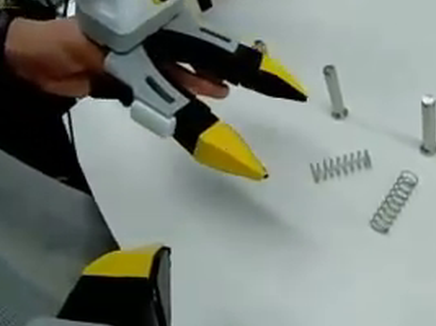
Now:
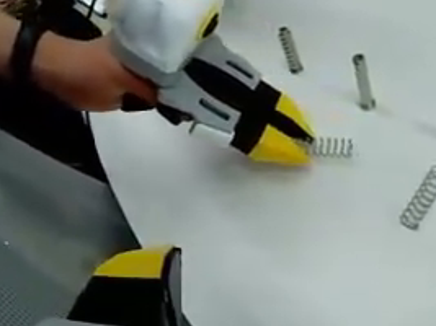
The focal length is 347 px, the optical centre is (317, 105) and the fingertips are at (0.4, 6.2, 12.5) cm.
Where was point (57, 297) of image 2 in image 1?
[45, 305]
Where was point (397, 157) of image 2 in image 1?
[368, 164]
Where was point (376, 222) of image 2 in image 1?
[348, 228]
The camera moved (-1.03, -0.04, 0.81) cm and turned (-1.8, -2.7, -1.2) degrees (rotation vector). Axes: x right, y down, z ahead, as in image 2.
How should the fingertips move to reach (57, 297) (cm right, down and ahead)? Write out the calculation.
In image 1: (45, 305)
Lens distortion: too large to triangulate
Depth by eye ≈ 19.7 cm
Right of the camera ≈ -22.1 cm
Down from the camera ≈ 16.4 cm
Offset = (right, down, depth) − fingertips = (-22.1, 16.4, 19.7) − (0.4, 6.2, 12.5) = (-22.5, 10.2, 7.2) cm
Between the fingers? no
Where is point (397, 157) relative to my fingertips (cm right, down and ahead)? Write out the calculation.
In image 1: (368, 164)
Lens distortion: too large to triangulate
Depth by eye ≈ 28.5 cm
Right of the camera ≈ 6.8 cm
Down from the camera ≈ 4.4 cm
Offset = (right, down, depth) − fingertips = (6.8, 4.4, 28.5) − (0.4, 6.2, 12.5) = (6.4, -1.8, 16.0) cm
Between the fingers? no
